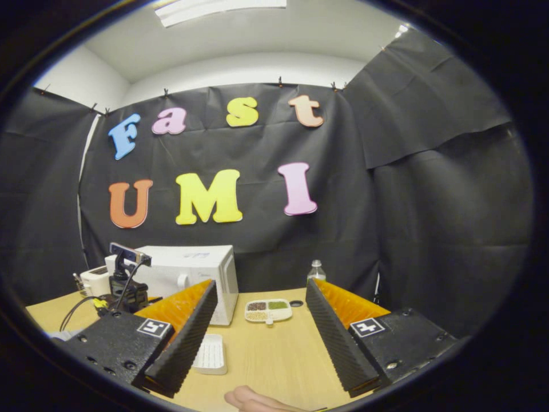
How far does point (295, 213) lie from the point of view of this shot? Use a full sentence.

The distance from the camera to point (295, 213) comes out to 88.4 cm.

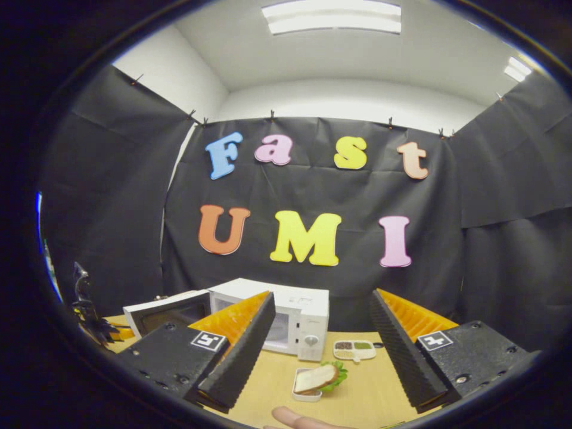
How far does point (366, 101) lie from the point of view of this shot? Use a full sentence.

The distance from the camera to point (366, 101) comes out to 135.1 cm.

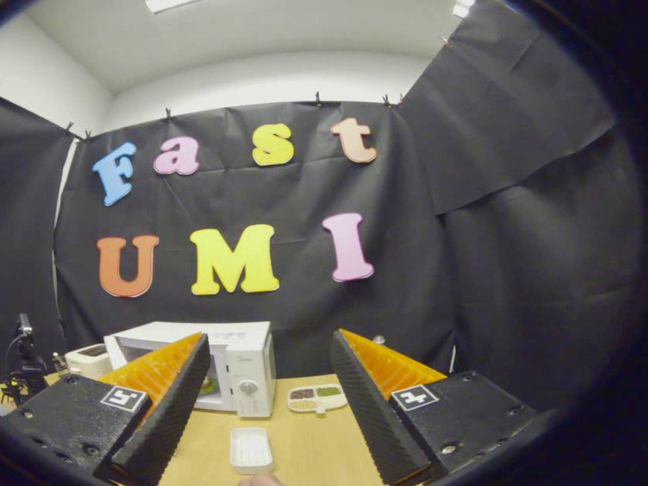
How far does point (304, 417) lie from the point of view of this shot? Use a full sentence.

The distance from the camera to point (304, 417) comes out to 47.6 cm.

